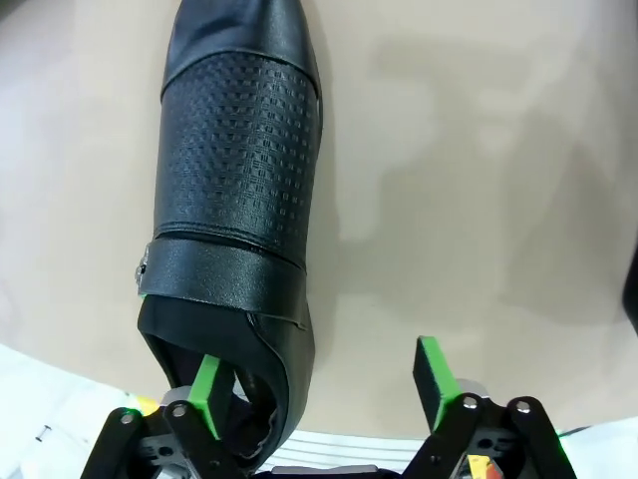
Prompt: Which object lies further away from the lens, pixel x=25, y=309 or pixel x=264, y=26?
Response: Pixel x=25, y=309 is further.

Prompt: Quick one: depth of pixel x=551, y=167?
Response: Depth: 16.3 centimeters.

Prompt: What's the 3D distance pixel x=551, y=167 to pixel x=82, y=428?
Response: That's roughly 67.0 centimeters.

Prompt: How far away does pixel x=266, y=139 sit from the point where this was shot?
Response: Approximately 13.7 centimeters.

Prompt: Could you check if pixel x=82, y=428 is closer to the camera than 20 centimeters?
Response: no

